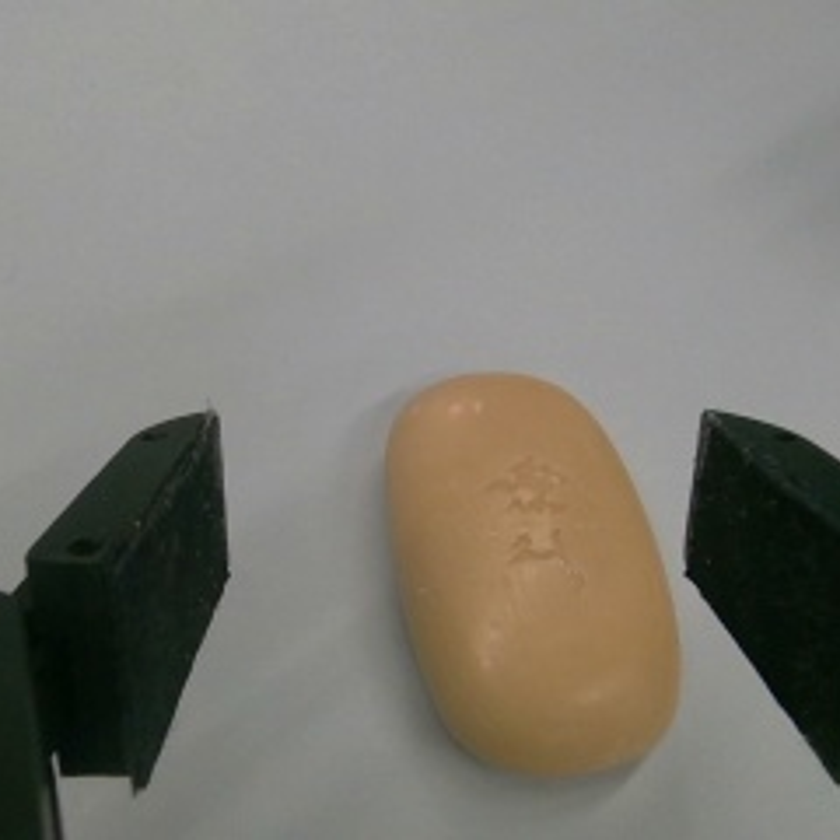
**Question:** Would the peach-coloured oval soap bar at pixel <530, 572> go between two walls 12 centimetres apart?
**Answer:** Yep

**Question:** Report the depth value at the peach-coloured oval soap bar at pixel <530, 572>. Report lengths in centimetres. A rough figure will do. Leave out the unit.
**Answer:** 15

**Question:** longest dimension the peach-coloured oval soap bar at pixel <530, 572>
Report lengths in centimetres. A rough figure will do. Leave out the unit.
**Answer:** 9

